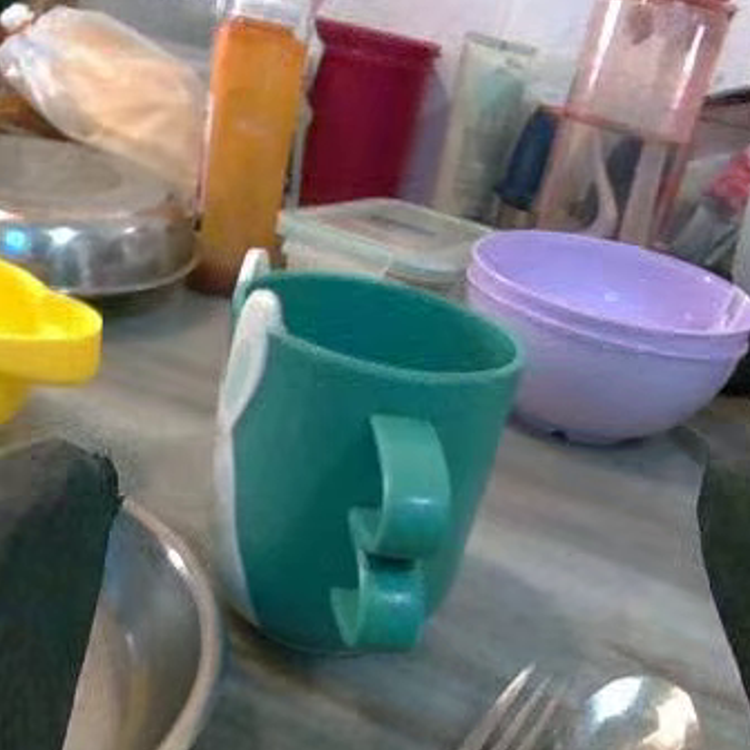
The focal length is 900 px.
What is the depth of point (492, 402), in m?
0.219
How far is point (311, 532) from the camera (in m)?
0.215
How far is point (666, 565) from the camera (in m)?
0.329
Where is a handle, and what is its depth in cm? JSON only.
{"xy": [380, 614], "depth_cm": 19.0}
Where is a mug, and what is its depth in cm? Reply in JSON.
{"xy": [364, 393], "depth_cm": 20.0}
